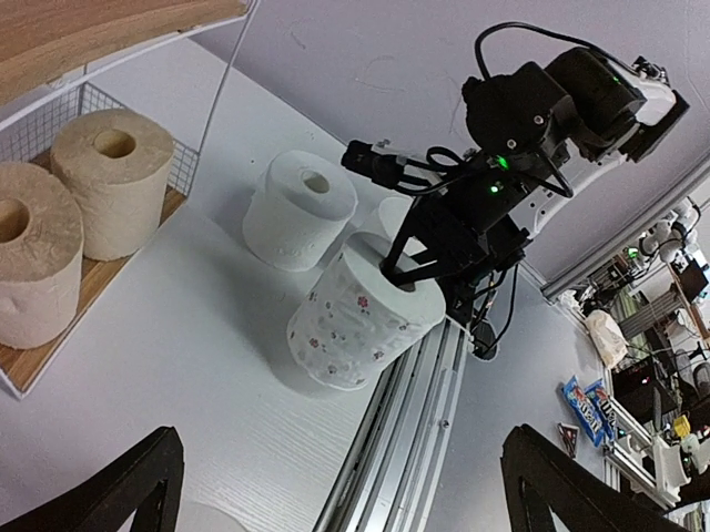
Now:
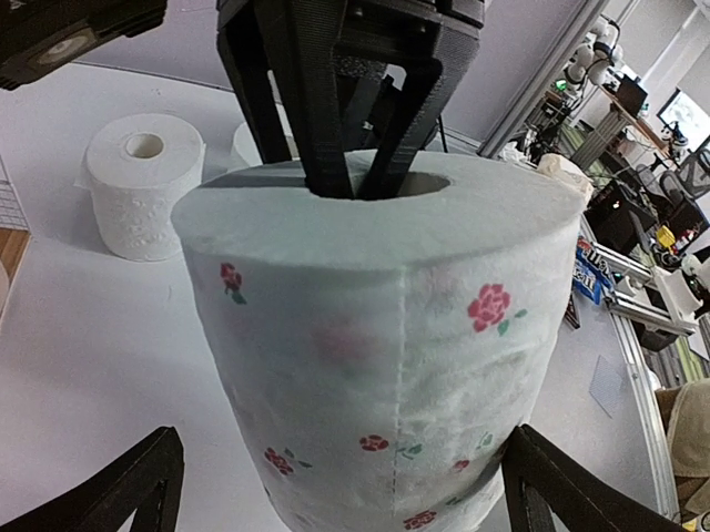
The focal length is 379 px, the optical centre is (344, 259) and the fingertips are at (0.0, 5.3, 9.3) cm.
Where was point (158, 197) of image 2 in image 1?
[313, 225]
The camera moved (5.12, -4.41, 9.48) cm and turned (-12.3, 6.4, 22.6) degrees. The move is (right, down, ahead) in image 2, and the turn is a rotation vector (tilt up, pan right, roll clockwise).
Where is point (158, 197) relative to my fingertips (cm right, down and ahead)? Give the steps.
Match in image 1: (313, 225)
Lens distortion: too large to triangulate
Depth ≈ 28.1 cm
Right of the camera ≈ -15.3 cm
Down from the camera ≈ -5.0 cm
From the fingertips = (right, down, depth) - fingertips = (-15.3, -5.0, 28.1) - (0.0, 5.3, 9.3) = (-15.3, -10.3, 18.8) cm
Is that point where the fingertips would close? no
